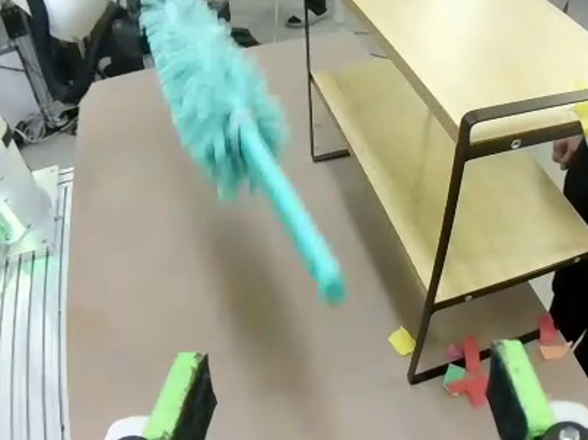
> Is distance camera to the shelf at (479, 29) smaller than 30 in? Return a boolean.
True
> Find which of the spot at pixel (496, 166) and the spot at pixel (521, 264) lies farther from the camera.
Farther: the spot at pixel (496, 166)
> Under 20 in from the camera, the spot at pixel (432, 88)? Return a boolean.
True
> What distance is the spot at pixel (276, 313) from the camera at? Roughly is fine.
The spot at pixel (276, 313) sits about 25 in away.
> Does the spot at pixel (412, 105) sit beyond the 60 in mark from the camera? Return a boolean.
False
